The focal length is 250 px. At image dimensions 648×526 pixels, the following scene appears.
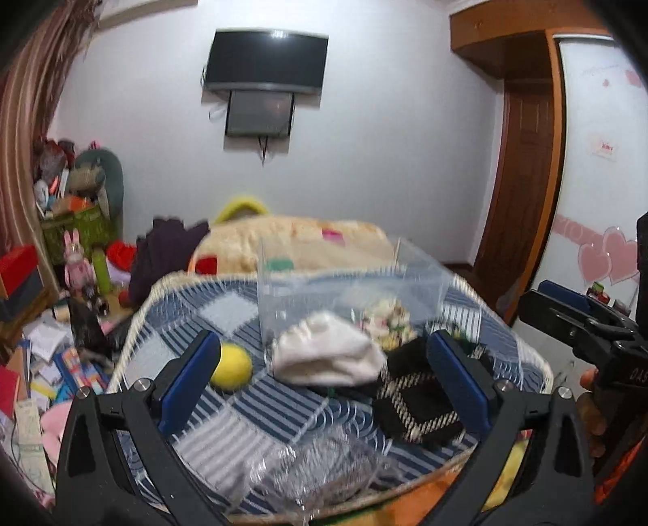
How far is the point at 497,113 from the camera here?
166.1 cm

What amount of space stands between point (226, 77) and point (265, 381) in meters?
1.58

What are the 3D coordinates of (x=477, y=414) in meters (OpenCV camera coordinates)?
(0.051, 0.051, 0.060)

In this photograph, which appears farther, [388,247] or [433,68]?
[433,68]

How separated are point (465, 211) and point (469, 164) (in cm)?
45.0

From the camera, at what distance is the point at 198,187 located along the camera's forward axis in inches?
54.97

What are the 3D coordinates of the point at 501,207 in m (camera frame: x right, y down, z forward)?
(1.628, -0.503, 1.834)

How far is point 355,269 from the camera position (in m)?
0.45

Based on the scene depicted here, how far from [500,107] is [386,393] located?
2.70m

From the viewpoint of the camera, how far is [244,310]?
0.33 metres

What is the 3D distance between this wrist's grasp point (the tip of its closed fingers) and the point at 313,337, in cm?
10.7

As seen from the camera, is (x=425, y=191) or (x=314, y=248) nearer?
(x=314, y=248)

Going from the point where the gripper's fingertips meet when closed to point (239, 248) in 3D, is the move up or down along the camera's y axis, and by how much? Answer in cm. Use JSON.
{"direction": "up", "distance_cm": 7.5}

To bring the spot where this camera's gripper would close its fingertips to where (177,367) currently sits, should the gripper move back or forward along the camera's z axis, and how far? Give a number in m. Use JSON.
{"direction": "back", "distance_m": 0.055}

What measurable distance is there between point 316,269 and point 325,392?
23.5 centimetres

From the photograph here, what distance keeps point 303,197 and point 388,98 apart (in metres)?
0.95

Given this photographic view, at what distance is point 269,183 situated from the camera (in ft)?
4.98

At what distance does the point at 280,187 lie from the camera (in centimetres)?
154.8

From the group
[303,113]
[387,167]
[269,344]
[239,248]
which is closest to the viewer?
[269,344]

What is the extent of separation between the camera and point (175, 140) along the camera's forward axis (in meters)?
1.22

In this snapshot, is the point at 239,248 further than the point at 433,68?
No

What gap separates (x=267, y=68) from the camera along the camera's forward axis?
3.705 feet

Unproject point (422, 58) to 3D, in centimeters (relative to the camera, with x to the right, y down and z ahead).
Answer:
(75.6, -157.9, 133.4)

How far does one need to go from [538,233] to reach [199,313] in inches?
60.90

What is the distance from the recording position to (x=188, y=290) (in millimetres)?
356

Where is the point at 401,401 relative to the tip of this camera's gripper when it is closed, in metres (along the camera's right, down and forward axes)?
(0.066, 0.084, 0.050)

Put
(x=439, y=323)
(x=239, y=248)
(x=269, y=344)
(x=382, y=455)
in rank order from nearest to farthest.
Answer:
(x=382, y=455)
(x=269, y=344)
(x=439, y=323)
(x=239, y=248)
